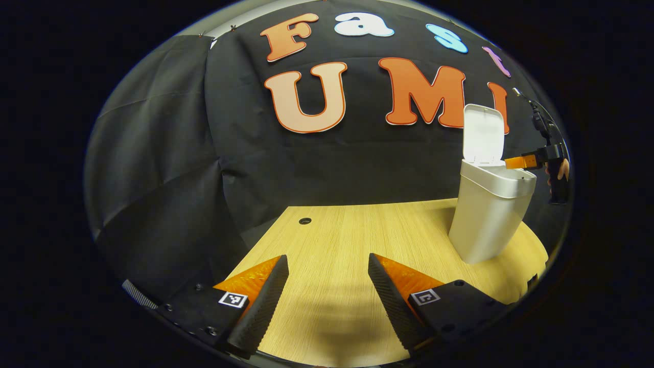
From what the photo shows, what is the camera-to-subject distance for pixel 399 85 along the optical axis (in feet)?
1.422

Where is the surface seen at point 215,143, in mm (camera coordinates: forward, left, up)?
(576, 488, 217)

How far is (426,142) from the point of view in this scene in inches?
21.22

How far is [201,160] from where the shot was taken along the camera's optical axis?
520mm

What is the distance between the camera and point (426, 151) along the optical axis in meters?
0.557

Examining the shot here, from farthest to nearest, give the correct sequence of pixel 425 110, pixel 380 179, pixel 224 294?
pixel 380 179 → pixel 425 110 → pixel 224 294

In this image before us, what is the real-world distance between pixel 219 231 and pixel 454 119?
113.1 centimetres

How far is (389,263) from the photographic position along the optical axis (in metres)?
0.116

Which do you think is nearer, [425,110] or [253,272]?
[253,272]

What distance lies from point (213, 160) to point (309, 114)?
1.533 feet

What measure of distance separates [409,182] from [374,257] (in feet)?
1.965

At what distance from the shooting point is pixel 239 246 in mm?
695

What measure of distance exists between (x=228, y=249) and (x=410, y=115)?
101.3 cm

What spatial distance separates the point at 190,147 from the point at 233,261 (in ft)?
2.052

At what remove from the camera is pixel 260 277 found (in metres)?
0.096

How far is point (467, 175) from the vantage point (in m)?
0.346

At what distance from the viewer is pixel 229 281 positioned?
3.26 inches

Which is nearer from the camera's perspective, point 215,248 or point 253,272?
point 253,272

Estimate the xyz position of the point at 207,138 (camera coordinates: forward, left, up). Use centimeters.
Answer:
(53.8, 51.5, 23.8)

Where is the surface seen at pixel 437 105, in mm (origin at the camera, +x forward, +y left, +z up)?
(435, -415, 351)

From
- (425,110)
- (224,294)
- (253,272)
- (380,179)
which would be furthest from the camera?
(380,179)

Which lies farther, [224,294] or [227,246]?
[227,246]

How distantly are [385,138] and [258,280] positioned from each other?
61.4 centimetres
